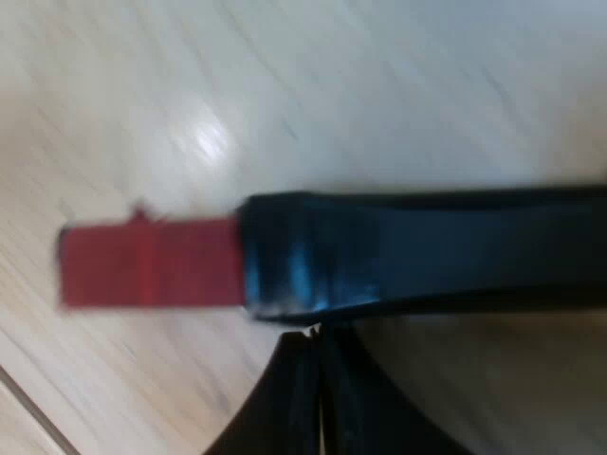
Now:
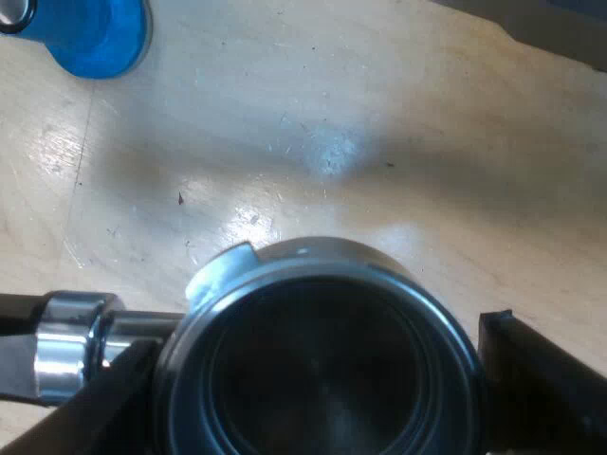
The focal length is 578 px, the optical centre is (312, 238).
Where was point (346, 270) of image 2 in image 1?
moved
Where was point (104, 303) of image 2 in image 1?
moved
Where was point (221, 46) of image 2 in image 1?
out of view
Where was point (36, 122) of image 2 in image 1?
out of view
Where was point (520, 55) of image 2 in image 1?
out of view
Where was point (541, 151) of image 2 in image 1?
out of view
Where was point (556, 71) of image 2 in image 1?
out of view
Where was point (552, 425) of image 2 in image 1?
on the gripper
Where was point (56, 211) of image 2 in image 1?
[216, 172]
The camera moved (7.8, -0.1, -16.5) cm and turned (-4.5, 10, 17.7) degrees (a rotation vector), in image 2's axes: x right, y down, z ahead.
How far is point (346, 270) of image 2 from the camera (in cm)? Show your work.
In image 1: it moved, so can't triangulate
Estimated depth ≈ 10.6 cm
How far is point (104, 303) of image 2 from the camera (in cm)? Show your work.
In image 1: it moved, so can't triangulate
Estimated depth ≈ 14.0 cm
